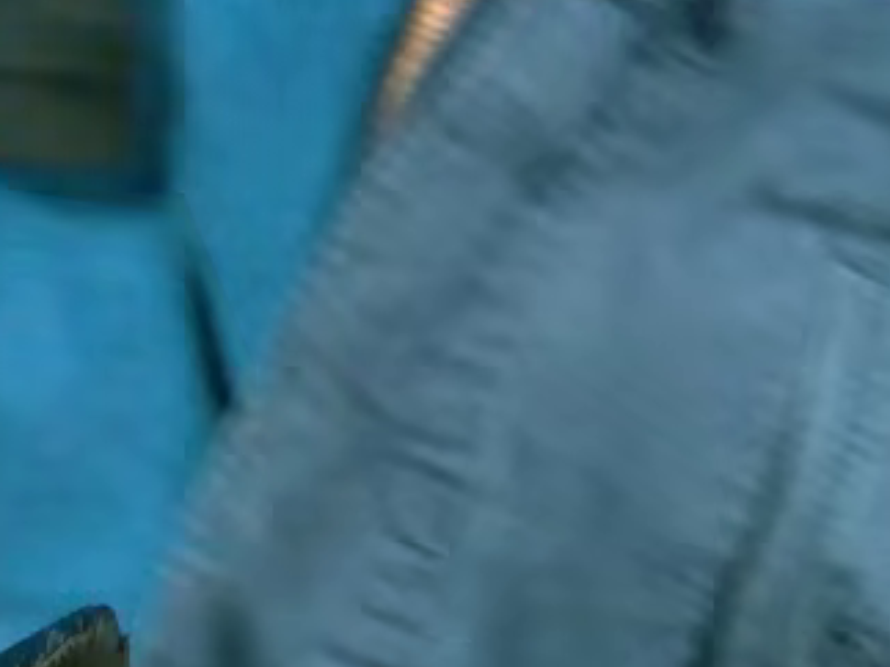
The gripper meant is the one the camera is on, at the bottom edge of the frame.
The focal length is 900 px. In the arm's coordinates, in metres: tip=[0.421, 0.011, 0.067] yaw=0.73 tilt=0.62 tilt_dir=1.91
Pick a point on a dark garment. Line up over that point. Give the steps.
Dark garment: at (816, 343)
Spot straight below the gripper: (432, 562)
Gap right in the picture ≈ 0.085 m
Gap up in the picture ≈ 0.044 m
Picture right, in the arm's axes = (cos(yaw), sin(yaw)) = (cos(0.73), sin(0.73)) = (0.745, 0.667)
Picture up, in the arm's axes = (-sin(yaw), cos(yaw)) = (-0.667, 0.745)
Move = gap right · picture right + gap up · picture up = 0.085 · (0.745, 0.667) + 0.044 · (-0.667, 0.745) = (0.034, 0.089) m
Goal = tip + move = (0.421, 0.011) + (0.034, 0.089) = (0.455, 0.100) m
Length of the move = √(0.034² + 0.089²) = 0.095 m
Already lined up (within 0.02 m)? 0.095 ≥ 0.02, so no
